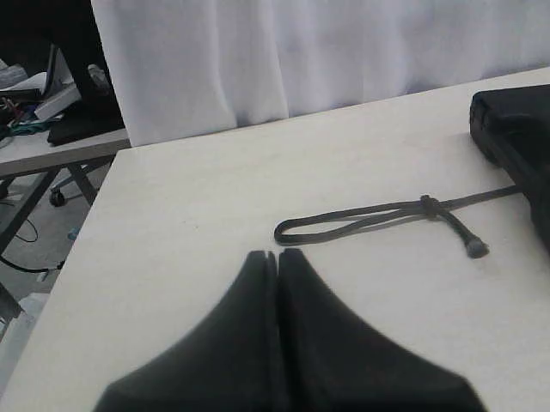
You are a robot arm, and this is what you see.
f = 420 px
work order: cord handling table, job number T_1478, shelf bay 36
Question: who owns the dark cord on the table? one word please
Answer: unknown

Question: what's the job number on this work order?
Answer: T_1478

Question: Pixel x=534, y=62 and pixel x=475, y=127: distance? Give it in cm. No need to be exact.
Answer: Roughly 32 cm

Question: Give me the direct distance from the point at pixel x=516, y=129 to the cluttered side bench at pixel x=43, y=129. Give it in cm. No need to be exact.
Answer: Roughly 95 cm

Question: Camera distance of the cluttered side bench at pixel x=43, y=129? Give it in cm. No need to be exact.
Answer: Roughly 98 cm

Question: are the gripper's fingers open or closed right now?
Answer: closed, pressed together

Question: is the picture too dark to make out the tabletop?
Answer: no, the lighting is bright enough to see the tabletop clearly.

Question: From the camera, how far is the point at pixel x=516, y=129? Give it in cm. No need to be exact.
Answer: Roughly 44 cm

